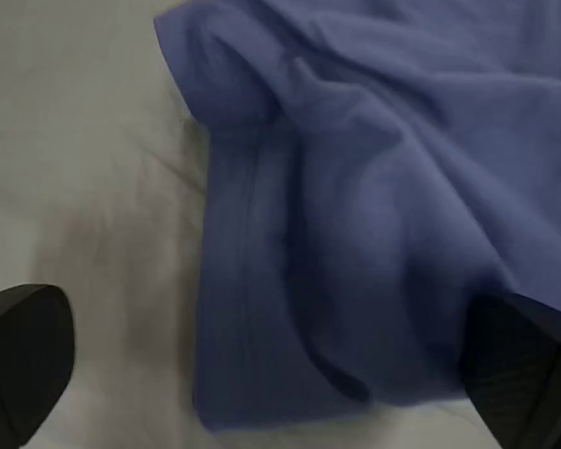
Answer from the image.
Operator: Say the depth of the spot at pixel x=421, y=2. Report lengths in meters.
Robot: 0.193 m
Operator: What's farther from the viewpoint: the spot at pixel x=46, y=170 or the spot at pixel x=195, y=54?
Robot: the spot at pixel x=195, y=54
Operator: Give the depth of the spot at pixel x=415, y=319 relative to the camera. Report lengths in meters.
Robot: 0.127 m
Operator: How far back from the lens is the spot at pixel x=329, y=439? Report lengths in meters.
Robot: 0.102 m
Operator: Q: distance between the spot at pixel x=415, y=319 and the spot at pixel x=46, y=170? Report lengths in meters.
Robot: 0.147 m
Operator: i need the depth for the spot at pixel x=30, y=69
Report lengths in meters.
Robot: 0.130 m
